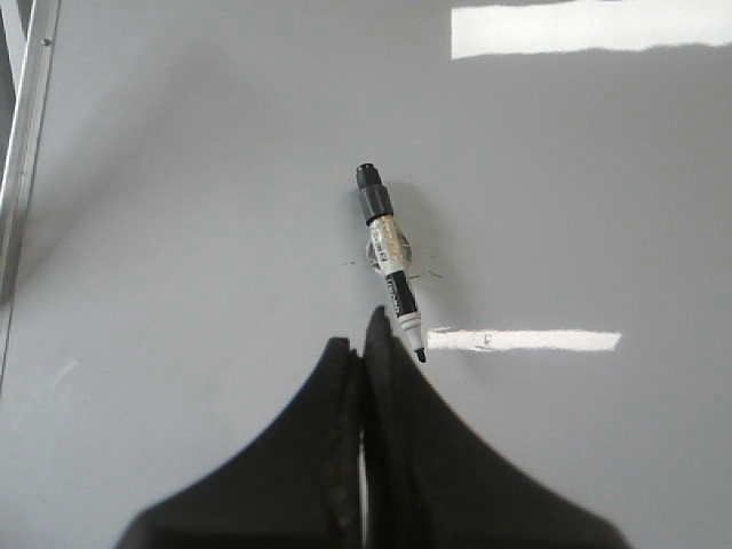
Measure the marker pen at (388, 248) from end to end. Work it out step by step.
True size ≈ 13.6 cm
Edge pixels: (364, 164), (421, 362)
Size in the image = sqrt((421 - 364)^2 + (362 - 164)^2) = 206 px
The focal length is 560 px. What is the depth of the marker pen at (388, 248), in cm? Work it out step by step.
Depth = focal length * true size / size in the image = 560 * 13.6 / 206 = 37.0 cm
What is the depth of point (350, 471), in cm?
7.8
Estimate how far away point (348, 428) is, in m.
0.09
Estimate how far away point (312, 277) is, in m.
0.39
